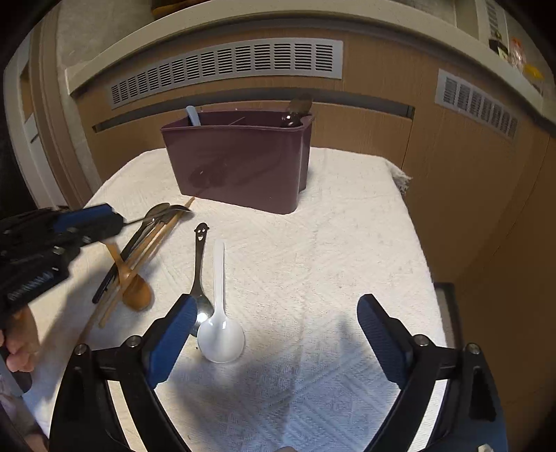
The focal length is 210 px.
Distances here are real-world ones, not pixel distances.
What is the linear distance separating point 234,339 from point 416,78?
479mm

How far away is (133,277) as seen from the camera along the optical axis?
17.3 cm

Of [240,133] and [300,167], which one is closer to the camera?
[240,133]

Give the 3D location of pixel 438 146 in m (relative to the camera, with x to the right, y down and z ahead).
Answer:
(0.341, -0.190, 0.325)

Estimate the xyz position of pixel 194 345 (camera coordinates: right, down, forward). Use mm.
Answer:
(-64, 85, 142)

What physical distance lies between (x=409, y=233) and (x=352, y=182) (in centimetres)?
12.0

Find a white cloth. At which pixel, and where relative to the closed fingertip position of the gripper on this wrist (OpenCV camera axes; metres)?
(330,261), offset (0.050, -0.013, 0.069)

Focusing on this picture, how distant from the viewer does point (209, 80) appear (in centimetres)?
33.3

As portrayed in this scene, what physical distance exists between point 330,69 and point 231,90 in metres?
0.198

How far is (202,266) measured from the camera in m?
0.198

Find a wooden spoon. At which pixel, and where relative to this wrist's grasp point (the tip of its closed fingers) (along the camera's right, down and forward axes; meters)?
[137, 292], offset (-0.129, 0.016, 0.033)

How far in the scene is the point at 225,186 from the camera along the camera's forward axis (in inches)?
9.80

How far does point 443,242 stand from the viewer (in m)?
0.489

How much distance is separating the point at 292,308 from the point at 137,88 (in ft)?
1.881

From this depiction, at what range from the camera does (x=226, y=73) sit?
0.320 metres

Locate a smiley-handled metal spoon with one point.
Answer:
(200, 271)

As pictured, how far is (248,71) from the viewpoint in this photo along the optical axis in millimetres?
314

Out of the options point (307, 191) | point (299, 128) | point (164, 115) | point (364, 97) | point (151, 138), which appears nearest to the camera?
point (299, 128)

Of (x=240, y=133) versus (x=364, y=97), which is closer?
(x=240, y=133)

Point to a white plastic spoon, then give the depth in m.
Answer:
(221, 334), 0.145 m

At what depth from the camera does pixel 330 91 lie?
324 millimetres

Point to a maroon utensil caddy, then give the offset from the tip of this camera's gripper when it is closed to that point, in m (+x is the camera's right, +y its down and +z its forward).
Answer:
[240, 163], offset (-0.040, -0.114, 0.089)
